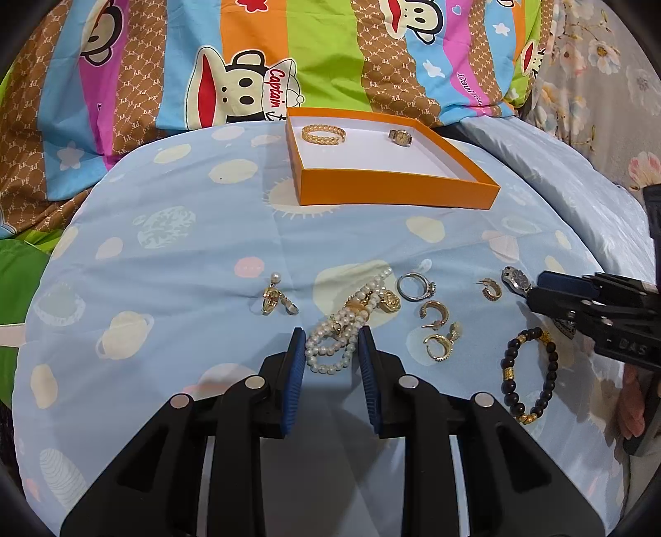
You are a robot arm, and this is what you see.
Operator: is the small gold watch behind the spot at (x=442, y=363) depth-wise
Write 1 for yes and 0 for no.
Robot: 1
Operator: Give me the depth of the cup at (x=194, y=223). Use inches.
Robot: Can't see any cup
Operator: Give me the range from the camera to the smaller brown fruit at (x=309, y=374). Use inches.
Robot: Not found
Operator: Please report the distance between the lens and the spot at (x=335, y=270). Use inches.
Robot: 6.2 inches
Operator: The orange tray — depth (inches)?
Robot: 7.9 inches
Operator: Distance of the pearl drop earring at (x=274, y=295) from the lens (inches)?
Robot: 5.5 inches
